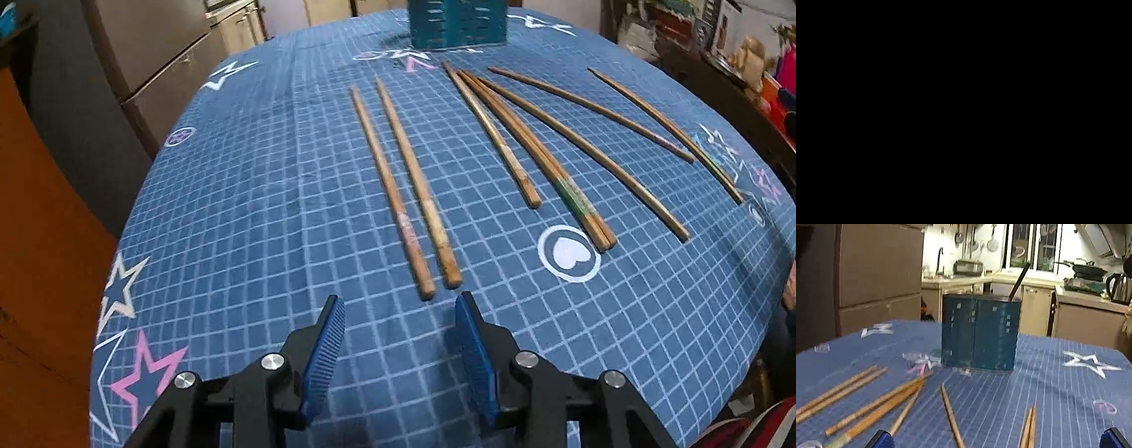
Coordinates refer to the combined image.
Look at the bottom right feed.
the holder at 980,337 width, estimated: 6 inches.
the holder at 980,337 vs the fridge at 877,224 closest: The holder.
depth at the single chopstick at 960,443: 11 inches.
